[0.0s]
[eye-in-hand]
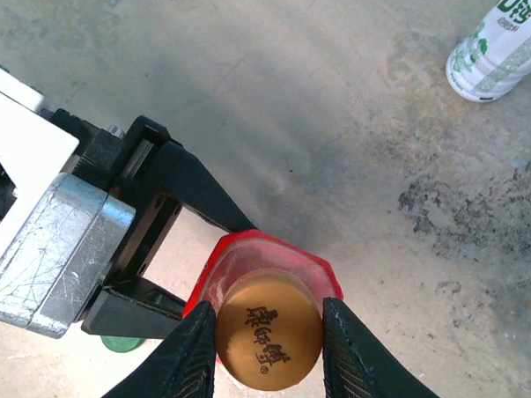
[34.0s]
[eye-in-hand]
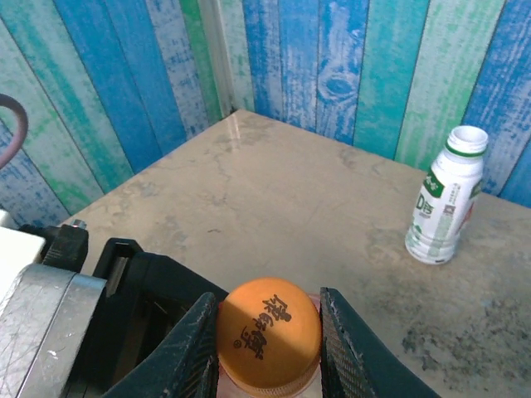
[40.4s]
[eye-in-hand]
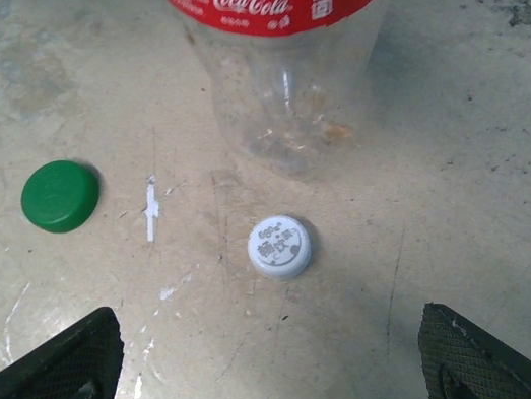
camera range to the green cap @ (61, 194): 0.215 m.
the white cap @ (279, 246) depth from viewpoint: 0.187 m.
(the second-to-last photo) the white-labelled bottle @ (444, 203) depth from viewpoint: 0.383 m.
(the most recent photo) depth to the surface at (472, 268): 0.184 m.
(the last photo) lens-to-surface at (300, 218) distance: 0.203 m.
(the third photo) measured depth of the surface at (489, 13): 0.231 m.
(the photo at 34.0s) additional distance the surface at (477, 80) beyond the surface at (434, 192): 0.102 m.
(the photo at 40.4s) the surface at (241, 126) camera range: 0.225 m.
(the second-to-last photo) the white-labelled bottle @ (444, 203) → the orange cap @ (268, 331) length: 0.367 m.
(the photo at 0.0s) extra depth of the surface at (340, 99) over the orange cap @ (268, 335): 0.254 m.
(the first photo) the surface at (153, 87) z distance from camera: 0.347 m.
